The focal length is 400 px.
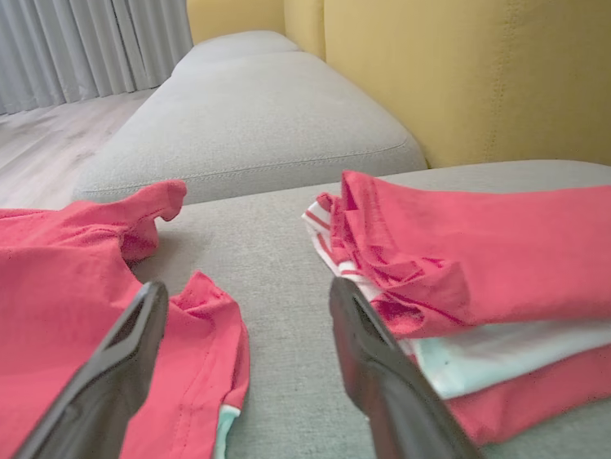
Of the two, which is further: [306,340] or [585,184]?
[585,184]

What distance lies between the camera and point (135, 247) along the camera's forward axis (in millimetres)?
269

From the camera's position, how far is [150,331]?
87 mm

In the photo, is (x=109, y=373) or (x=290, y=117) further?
(x=290, y=117)

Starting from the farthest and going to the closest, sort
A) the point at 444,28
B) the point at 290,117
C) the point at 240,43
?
the point at 240,43 > the point at 290,117 > the point at 444,28

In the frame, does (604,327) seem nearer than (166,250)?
Yes

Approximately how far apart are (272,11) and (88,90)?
6.047 ft

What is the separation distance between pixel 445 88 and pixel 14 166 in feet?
6.81

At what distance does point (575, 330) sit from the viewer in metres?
0.19

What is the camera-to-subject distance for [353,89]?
86.4 cm

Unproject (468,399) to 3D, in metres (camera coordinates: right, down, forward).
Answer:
(0.064, 0.067, 0.164)

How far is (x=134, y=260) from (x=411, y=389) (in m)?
0.25

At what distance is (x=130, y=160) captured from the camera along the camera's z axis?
60.1 cm

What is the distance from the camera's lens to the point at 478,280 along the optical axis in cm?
18.0

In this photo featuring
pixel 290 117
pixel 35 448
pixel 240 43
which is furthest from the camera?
pixel 240 43

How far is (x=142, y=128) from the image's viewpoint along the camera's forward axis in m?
0.72

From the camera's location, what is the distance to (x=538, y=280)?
18.5 cm

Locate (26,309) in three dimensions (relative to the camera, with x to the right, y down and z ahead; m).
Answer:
(-0.140, 0.040, 0.181)

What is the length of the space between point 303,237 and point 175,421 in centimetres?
17.1

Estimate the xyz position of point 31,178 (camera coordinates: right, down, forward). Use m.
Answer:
(-1.230, -0.237, 1.661)

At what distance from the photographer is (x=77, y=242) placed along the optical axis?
21.3 centimetres

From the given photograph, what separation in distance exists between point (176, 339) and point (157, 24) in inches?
143.59

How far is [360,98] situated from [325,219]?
576 millimetres
